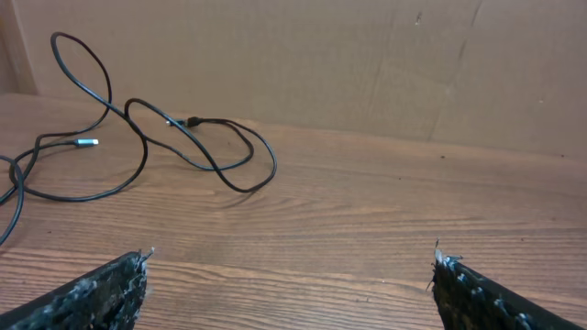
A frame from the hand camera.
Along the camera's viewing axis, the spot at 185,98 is 23.4 inches out.
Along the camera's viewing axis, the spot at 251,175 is 17.3 inches out.
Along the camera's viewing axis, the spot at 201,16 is 20.6 inches out.
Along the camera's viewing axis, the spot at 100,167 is 16.2 inches out.
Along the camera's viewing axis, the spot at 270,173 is 17.7 inches out.
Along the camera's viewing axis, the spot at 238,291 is 10.7 inches out.
